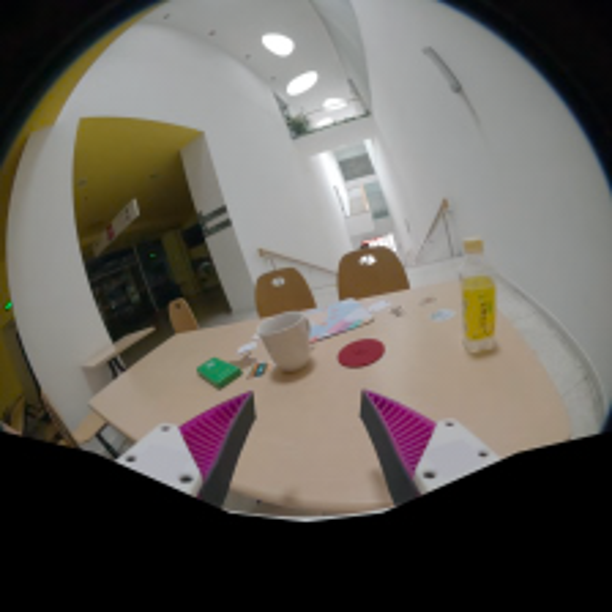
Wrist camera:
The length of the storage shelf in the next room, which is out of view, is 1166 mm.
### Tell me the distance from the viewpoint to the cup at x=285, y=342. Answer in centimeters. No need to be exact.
42

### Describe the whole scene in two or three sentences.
A light wooden table with a mug, a bottle, a small green box and some papers on it stands in a bright indoor space with white walls. Brown chairs are placed around the far side of the table, and round lights shine from the ceiling above. Two gripper fingers with pink ribbed inserts reach in from the bottom of the view.

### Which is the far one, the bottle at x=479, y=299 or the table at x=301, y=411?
table

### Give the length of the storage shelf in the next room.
1166 mm

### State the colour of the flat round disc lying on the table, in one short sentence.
The flat round disc is red.

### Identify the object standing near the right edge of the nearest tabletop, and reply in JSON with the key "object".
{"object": "bottle"}

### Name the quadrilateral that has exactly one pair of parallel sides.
A trapezoid (trapezium in British English)

